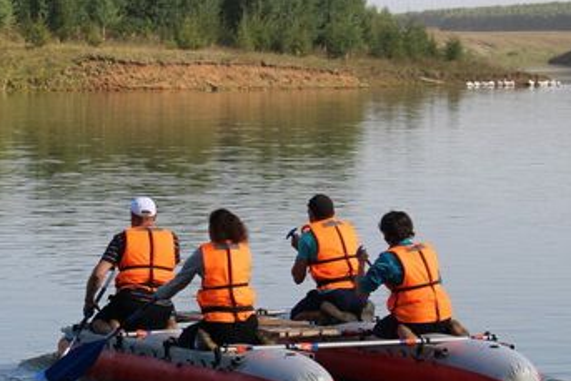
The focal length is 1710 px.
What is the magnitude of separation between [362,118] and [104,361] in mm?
59030

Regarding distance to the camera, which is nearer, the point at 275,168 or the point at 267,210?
the point at 267,210

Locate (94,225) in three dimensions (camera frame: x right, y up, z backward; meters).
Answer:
(-3.82, -0.70, -33.99)

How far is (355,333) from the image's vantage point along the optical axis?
1877 centimetres

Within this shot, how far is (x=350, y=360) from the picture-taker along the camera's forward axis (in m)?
18.5

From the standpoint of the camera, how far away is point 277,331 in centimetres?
1873

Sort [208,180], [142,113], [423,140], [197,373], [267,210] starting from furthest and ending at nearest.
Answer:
[142,113]
[423,140]
[208,180]
[267,210]
[197,373]

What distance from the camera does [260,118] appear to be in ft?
250

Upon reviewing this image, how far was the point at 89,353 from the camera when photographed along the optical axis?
60.4 feet

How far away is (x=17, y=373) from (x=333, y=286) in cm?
380

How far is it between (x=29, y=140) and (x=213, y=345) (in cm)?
4211

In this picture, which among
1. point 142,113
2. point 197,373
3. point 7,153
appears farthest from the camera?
point 142,113

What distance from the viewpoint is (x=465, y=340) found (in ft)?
58.6

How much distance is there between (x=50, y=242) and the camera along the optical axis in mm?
31506

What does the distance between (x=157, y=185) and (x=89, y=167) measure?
5.93m

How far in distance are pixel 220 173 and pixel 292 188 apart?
463cm

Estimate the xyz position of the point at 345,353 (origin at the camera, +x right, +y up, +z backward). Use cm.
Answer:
(65, -177, -1864)

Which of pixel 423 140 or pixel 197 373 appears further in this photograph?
pixel 423 140

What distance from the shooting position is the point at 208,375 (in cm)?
1728

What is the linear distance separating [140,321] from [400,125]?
53934 millimetres

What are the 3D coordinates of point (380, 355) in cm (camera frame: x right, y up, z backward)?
(100, -174, -1822)

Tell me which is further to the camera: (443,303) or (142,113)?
(142,113)

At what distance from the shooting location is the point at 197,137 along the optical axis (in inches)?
2453
